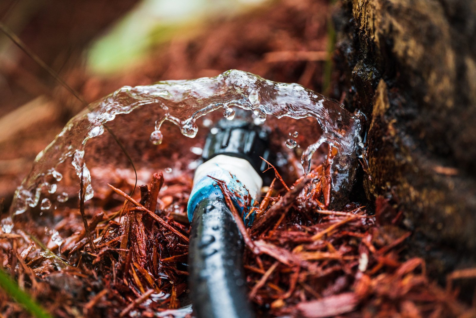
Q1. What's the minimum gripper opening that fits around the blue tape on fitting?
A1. 0.023 metres

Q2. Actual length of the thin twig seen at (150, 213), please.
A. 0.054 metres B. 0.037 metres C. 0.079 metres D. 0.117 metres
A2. B

